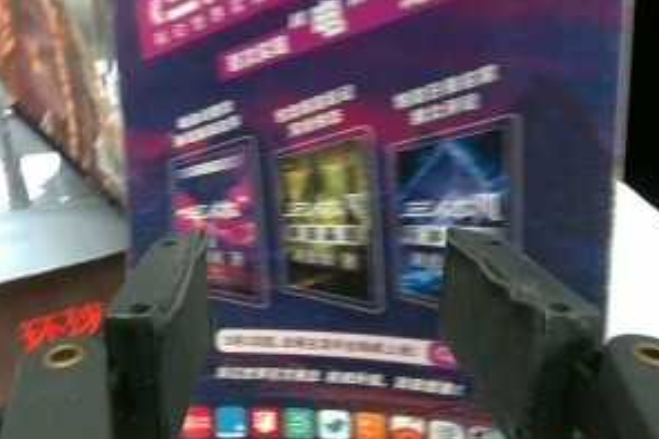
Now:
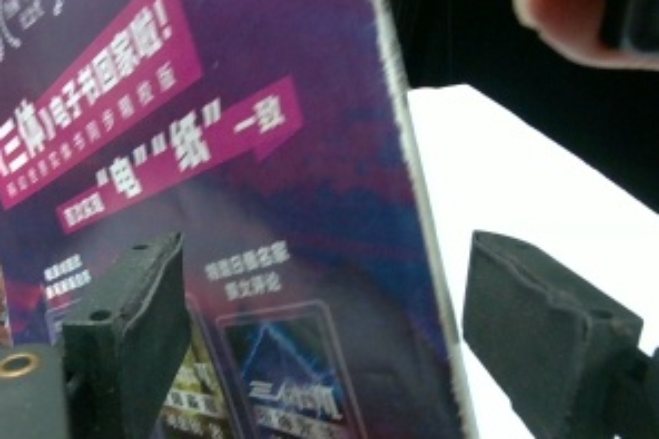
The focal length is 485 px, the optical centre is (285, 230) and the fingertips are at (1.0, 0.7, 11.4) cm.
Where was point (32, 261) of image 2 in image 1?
[164, 110]
